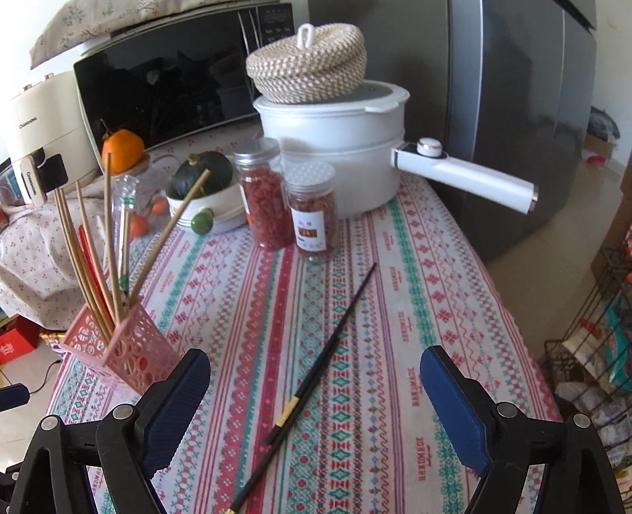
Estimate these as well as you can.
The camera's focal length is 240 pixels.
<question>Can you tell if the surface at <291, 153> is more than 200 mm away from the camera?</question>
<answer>Yes.</answer>
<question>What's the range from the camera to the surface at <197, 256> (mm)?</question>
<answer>417 mm.</answer>
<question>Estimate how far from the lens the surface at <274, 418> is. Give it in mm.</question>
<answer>239 mm.</answer>
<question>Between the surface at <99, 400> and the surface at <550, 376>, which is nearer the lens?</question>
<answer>The surface at <99, 400>.</answer>
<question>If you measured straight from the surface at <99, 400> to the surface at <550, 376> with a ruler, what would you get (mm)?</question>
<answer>609 mm.</answer>
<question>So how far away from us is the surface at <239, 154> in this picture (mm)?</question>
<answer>319 mm.</answer>
